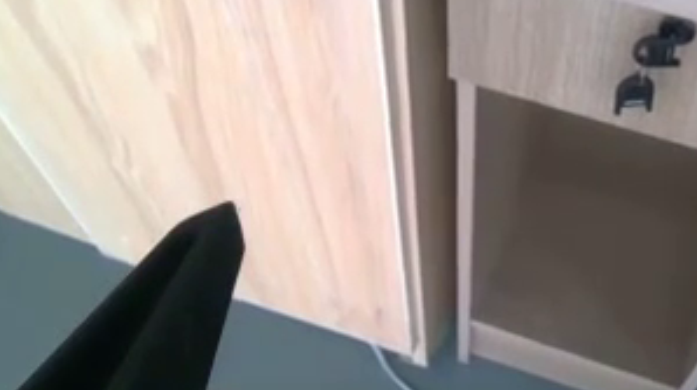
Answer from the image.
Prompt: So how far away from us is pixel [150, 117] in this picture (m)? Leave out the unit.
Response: 0.722

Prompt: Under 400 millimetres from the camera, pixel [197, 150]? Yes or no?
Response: no

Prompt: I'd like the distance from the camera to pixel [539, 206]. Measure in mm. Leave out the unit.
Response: 999

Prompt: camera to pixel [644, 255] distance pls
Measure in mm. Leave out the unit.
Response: 937

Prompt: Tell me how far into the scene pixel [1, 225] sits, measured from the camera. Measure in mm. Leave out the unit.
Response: 1256

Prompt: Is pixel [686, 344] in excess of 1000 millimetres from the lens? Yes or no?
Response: no

